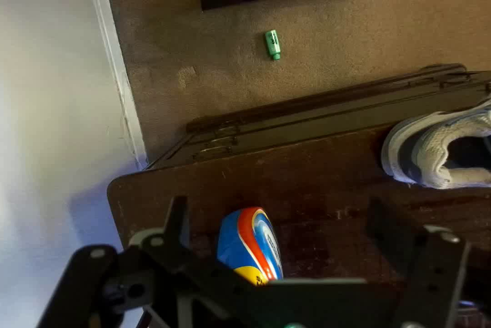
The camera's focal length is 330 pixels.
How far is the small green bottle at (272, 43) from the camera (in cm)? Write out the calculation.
Real span ≈ 9.9 cm
Edge pixels: (269, 31), (277, 59)
Span in the image = √((277 - 269)² + (59 - 31)²) = 29 px
Depth = focal length × real span / span in the image = 330 × 9.9 / 29 = 112.7 cm
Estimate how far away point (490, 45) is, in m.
1.115
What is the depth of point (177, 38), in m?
1.199
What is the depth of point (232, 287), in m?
0.085
